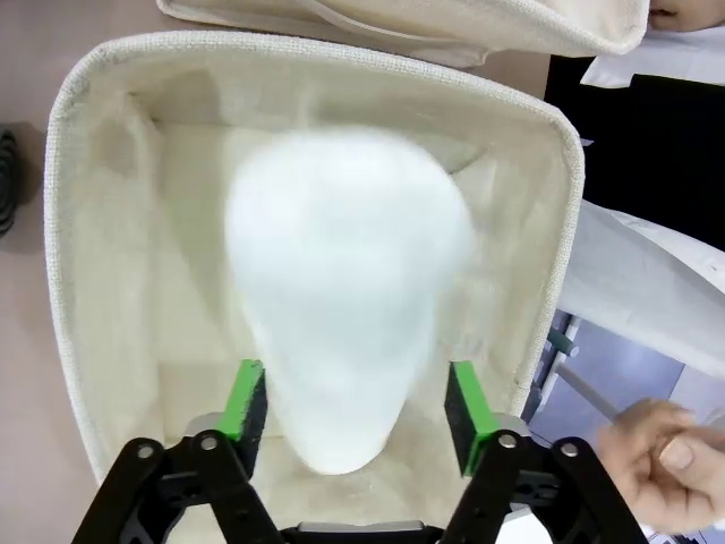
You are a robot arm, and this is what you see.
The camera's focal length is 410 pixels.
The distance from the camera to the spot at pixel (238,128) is 22.5 centimetres.
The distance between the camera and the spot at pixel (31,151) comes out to 18.6 centimetres.
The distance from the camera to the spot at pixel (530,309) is 20.1 centimetres.
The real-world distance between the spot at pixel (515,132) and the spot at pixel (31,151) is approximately 28.1 centimetres.
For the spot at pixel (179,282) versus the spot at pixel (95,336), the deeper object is the spot at pixel (179,282).
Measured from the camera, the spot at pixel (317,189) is 16.7 centimetres away.
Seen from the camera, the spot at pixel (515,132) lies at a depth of 18.9 centimetres.
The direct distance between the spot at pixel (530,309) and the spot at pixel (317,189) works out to 12.3 centimetres.
